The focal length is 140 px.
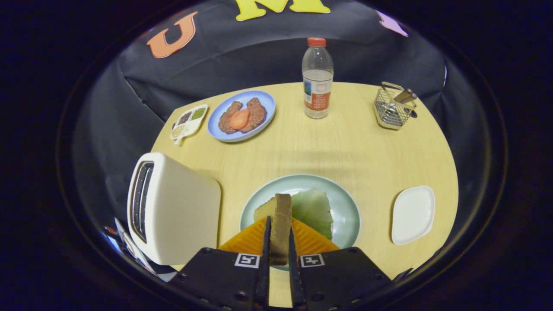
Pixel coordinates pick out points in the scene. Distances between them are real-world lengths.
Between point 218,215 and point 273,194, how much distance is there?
0.132 meters

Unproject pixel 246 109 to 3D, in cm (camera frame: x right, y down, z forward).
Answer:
(-9.6, -15.5, 35.7)

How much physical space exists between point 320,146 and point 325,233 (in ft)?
0.663

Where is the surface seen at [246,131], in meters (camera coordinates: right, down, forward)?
(-0.086, -0.075, 0.333)

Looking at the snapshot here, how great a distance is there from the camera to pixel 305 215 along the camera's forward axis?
203 mm

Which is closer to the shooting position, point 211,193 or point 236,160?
point 211,193

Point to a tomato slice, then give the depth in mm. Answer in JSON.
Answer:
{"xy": [242, 116], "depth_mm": 345}

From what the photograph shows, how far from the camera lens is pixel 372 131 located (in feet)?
0.951

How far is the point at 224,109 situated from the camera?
0.395 meters

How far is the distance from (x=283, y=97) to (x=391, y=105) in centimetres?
32.1

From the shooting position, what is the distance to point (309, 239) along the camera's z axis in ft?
0.295

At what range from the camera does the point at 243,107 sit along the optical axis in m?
0.397

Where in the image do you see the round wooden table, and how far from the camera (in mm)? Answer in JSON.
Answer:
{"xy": [354, 147], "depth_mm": 278}

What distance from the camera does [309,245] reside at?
0.264 ft

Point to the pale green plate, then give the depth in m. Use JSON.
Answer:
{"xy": [345, 207], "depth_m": 0.204}

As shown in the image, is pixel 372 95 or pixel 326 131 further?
pixel 372 95

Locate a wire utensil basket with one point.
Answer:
(393, 107)

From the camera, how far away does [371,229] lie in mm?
181

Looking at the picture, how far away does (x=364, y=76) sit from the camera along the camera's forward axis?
0.447 meters

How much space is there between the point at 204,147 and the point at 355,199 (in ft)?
1.310

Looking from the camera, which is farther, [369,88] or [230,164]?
[369,88]

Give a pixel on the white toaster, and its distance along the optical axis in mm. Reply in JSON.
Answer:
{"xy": [172, 207], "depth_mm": 137}

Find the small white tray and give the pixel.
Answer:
(412, 213)
